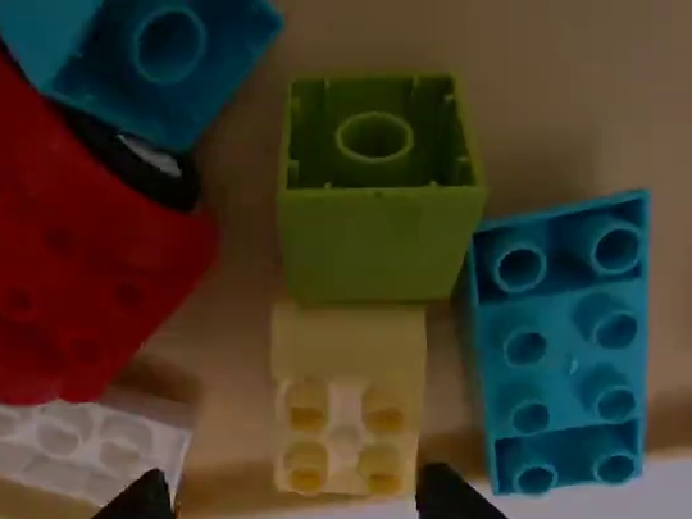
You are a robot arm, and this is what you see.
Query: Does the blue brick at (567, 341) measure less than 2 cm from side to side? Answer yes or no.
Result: no
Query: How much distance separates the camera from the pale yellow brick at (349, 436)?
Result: 11.0 cm
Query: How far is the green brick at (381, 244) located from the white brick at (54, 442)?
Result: 9.3 cm
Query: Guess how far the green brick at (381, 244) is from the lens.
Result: 8.5 cm
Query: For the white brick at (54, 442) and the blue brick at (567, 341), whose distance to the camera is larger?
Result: the white brick
